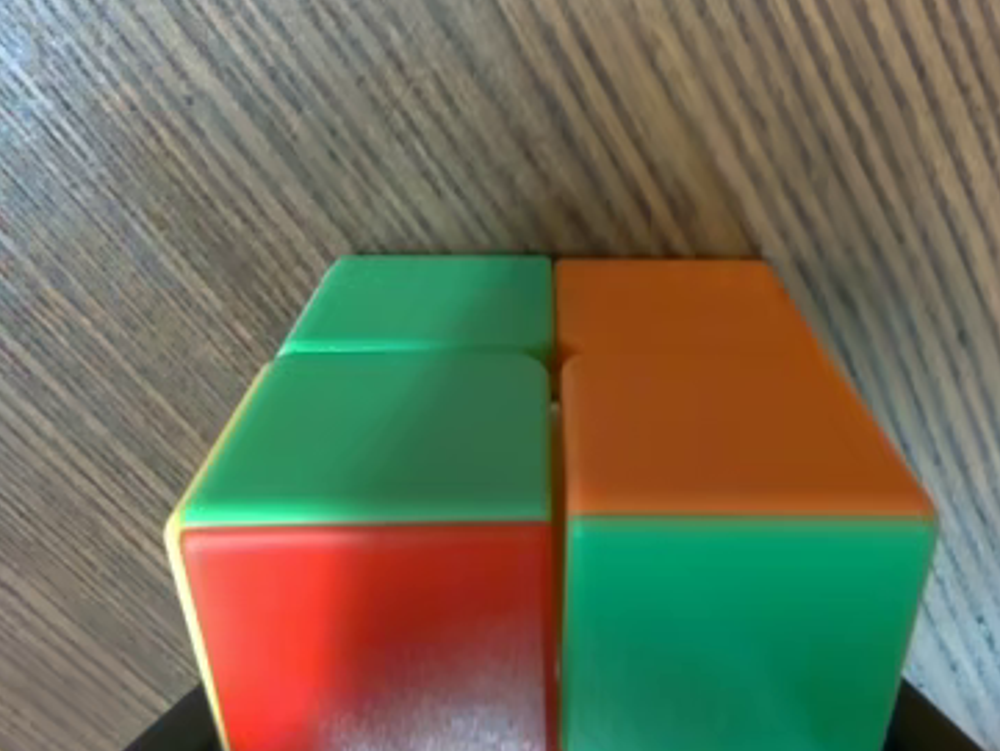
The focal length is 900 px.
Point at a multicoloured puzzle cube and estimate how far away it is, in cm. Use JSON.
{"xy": [527, 422], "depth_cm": 6.7}
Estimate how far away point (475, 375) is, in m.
0.07
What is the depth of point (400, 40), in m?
0.09
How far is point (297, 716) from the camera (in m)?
0.06
